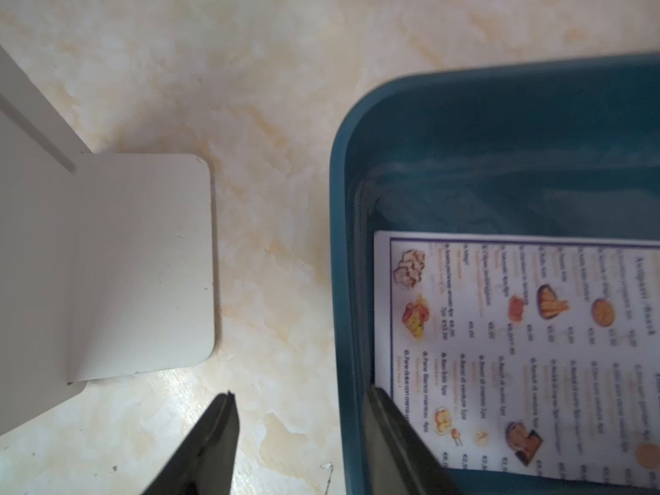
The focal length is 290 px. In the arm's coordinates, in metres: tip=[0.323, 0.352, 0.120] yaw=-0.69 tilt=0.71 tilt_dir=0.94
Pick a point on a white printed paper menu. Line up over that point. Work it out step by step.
White printed paper menu: at (542, 353)
Going straight down, the gripper lands at: (309, 364)
Offset right in the picture ≈ 0.152 m
Offset up in the picture ≈ 0.009 m
Picture right, in the arm's axes = (cos(yaw), sin(yaw)) = (cos(-0.69), sin(-0.69)) = (0.771, -0.637)
Picture up, in the arm's axes = (-sin(yaw), cos(yaw)) = (0.637, 0.771)
Move = offset right × picture right + offset up × picture up = 0.152 × (0.771, -0.637) + 0.009 × (0.637, 0.771) = (0.123, -0.090) m
New position = tip + move = (0.323, 0.352) + (0.123, -0.090) = (0.446, 0.262) m
Length of the move = √(0.123² + (-0.090)²) = 0.152 m
Already lined up (within 0.02 m)? 0.152 ≥ 0.02, so no
